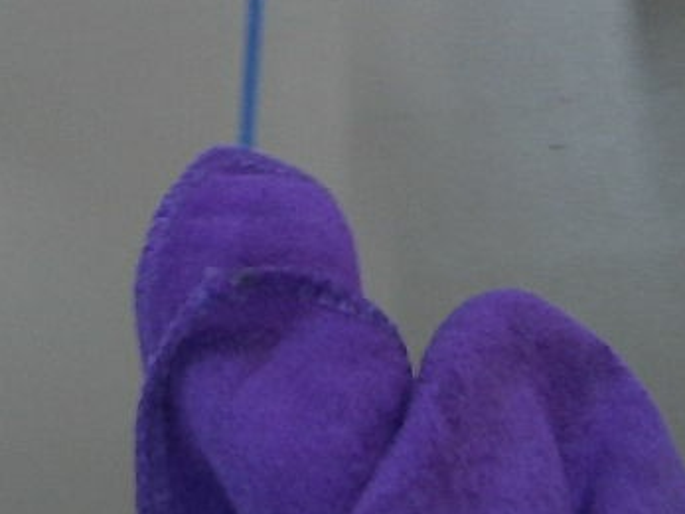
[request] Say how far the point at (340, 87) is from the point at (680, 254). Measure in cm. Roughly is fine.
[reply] ~20 cm
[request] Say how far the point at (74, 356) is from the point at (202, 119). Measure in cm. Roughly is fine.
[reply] ~15 cm
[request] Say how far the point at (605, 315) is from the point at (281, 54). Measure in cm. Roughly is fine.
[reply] ~23 cm
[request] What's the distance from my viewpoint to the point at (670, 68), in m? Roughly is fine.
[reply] ~0.45 m
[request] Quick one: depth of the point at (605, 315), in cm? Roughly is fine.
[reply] ~42 cm
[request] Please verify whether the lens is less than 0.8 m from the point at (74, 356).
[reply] Yes
